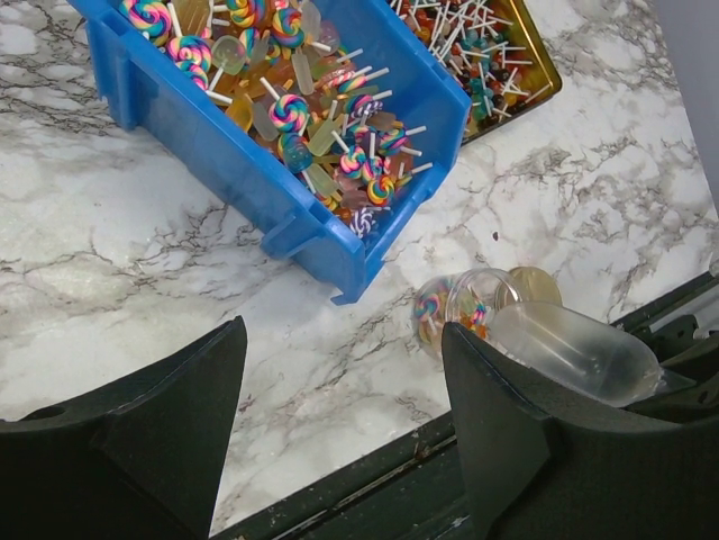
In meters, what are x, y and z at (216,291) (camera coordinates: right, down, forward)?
(-0.108, 0.012, 0.324)

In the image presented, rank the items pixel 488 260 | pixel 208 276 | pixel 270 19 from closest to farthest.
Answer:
1. pixel 270 19
2. pixel 208 276
3. pixel 488 260

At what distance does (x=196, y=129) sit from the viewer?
25.9 centimetres

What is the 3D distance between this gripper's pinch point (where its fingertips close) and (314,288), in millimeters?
212

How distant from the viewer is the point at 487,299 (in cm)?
44.0

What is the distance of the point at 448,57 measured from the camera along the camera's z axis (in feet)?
1.439

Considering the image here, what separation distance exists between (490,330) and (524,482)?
348 mm

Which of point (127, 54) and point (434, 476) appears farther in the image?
point (434, 476)

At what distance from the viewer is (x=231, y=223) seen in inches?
13.21

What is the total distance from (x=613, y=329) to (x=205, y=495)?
12.49 inches

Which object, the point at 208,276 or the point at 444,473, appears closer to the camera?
the point at 208,276

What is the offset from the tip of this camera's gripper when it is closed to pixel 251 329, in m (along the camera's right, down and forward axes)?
(-0.078, 0.021, 0.183)

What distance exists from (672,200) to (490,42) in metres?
0.364

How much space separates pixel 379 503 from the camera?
36.1cm

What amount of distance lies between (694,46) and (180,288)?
0.798 meters

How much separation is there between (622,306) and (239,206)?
0.466 meters

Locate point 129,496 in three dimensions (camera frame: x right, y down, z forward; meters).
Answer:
(-0.040, 0.038, 0.075)

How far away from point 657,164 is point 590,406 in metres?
0.671

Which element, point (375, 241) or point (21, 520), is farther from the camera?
point (375, 241)

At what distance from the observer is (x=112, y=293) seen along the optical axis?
29.4 cm

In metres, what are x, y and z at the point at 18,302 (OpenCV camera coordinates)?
(-0.214, 0.016, 0.270)

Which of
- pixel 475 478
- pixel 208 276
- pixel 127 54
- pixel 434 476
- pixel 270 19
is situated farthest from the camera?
pixel 434 476

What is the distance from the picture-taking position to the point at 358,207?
13.58 inches

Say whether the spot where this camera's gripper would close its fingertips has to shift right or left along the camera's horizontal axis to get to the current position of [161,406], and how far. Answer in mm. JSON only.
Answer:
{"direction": "left", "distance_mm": 33}

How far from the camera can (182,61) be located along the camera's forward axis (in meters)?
0.257

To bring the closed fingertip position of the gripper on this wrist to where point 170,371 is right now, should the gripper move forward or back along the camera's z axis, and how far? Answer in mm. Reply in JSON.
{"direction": "back", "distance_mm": 51}

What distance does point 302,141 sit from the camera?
0.323 m
